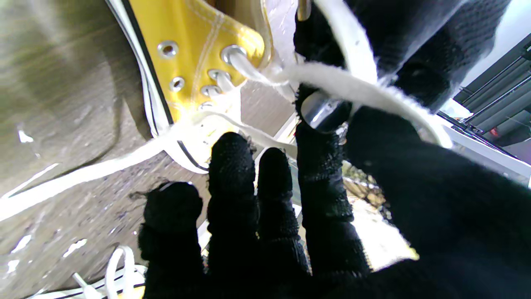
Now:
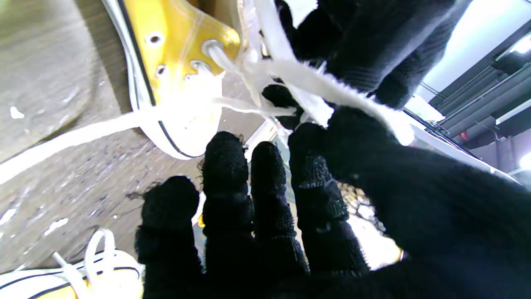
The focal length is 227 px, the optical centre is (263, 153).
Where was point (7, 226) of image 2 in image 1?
[24, 252]
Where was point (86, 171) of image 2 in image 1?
[103, 190]
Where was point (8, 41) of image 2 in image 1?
[11, 61]
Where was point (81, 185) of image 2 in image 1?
[99, 204]
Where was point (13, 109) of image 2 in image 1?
[21, 133]
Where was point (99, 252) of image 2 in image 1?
[120, 268]
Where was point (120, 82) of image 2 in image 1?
[135, 97]
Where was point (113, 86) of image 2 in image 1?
[128, 101]
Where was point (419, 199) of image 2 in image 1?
on the gripper
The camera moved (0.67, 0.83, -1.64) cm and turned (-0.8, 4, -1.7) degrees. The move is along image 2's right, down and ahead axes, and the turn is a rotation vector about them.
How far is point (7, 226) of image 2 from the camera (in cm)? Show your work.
Match in image 1: (24, 252)
Lens distortion: too large to triangulate
Estimated depth ≈ 14.8 cm
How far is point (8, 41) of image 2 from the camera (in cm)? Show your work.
Match in image 1: (11, 61)
Lens distortion: too large to triangulate
Estimated depth ≈ 9.6 cm
